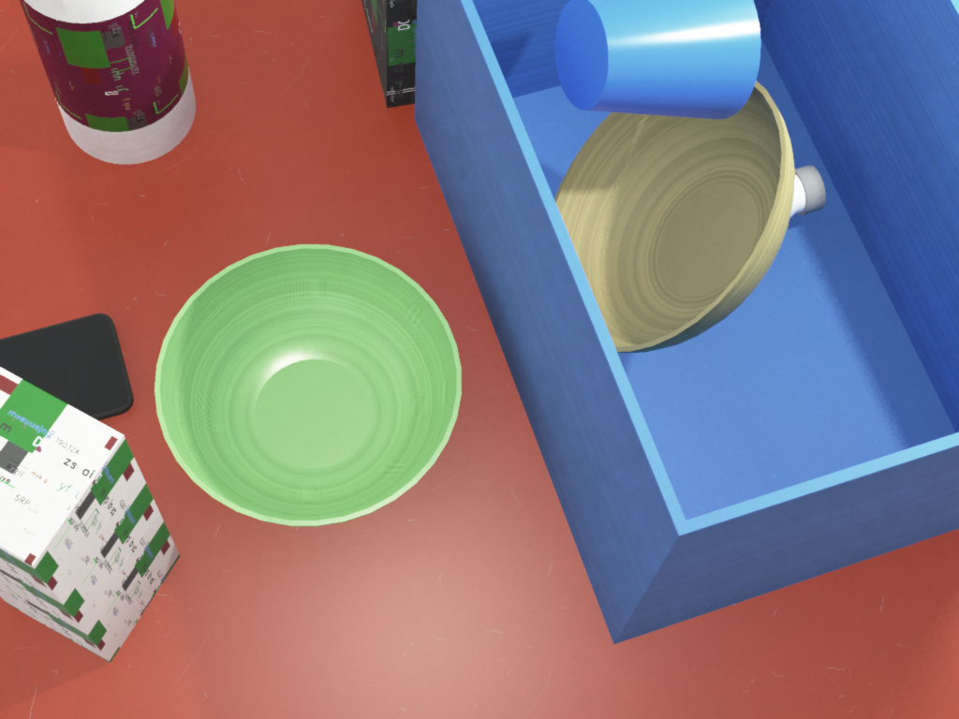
For this image, determine the depth of the point at column 72, row 509. Tell me briefly.
Answer:
That's 68.9 centimeters.
How far away does the box at column 75, row 521 sit from the point where this was shot? Tell me briefly.
Answer:
About 70.0 centimeters.
The bowl at column 678, row 217: more than 40 centimeters from the lens or not? True or false?
Answer:
true
what depth is the cup at column 658, row 56 at
Tell me briefly.
Answer:
I'd estimate 78.4 centimeters.
From where the camera is, is the point at column 821, row 142 the more distant one compared to the point at column 656, row 330? True or false?
Answer:
true
